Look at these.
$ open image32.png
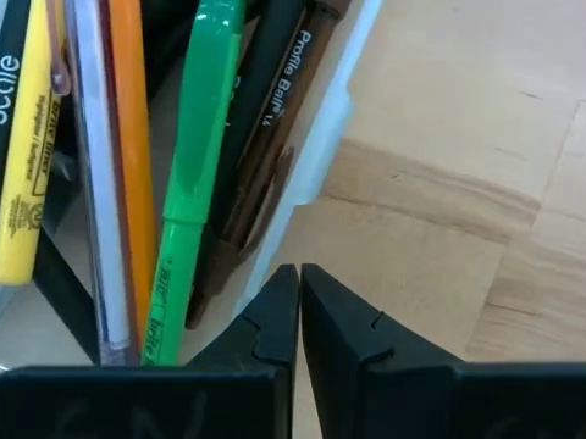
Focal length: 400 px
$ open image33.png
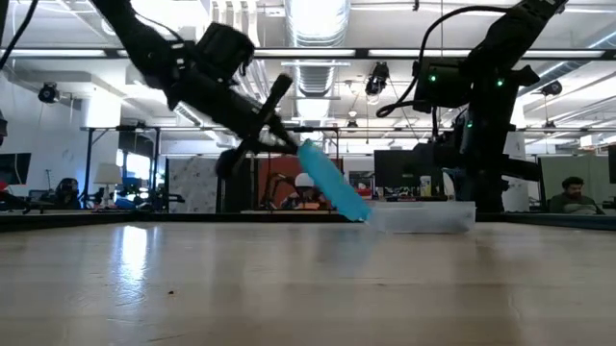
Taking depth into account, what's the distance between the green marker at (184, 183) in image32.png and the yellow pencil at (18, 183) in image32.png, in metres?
0.040 m
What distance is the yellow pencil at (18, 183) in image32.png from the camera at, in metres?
0.091 m
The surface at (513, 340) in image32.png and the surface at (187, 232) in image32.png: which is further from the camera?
The surface at (513, 340) in image32.png
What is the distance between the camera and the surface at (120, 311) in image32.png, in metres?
0.094 m
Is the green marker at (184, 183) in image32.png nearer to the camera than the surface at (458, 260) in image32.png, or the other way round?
The green marker at (184, 183) in image32.png
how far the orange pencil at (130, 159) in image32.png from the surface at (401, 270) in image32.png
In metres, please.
0.083 m
